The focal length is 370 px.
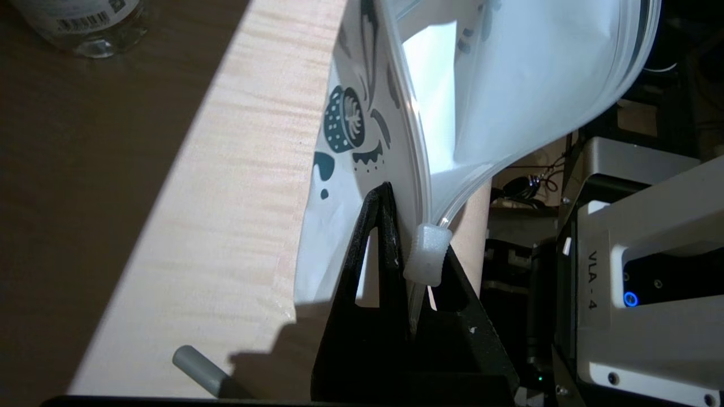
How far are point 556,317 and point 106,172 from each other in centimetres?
46.3

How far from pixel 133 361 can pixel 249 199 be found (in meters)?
0.103

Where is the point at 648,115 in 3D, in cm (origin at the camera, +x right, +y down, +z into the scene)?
(37.5, -12.2, 48.1)

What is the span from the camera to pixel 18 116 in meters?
0.219

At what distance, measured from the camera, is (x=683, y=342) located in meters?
0.267

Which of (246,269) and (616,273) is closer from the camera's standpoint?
(246,269)

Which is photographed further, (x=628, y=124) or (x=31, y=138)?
(x=628, y=124)

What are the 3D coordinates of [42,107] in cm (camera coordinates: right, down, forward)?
(-19.6, -6.2, 22.3)

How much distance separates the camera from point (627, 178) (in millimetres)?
427

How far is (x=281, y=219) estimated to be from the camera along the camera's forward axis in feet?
0.724

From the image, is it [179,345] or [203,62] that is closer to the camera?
[179,345]

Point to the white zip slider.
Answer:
(428, 251)

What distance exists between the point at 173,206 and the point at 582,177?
1.440 feet

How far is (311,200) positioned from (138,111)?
0.408 ft

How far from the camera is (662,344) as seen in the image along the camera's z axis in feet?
0.931

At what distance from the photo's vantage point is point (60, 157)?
214 millimetres

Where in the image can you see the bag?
[508,85]

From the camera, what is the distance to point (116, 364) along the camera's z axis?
0.183 metres

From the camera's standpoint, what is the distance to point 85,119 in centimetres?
22.4
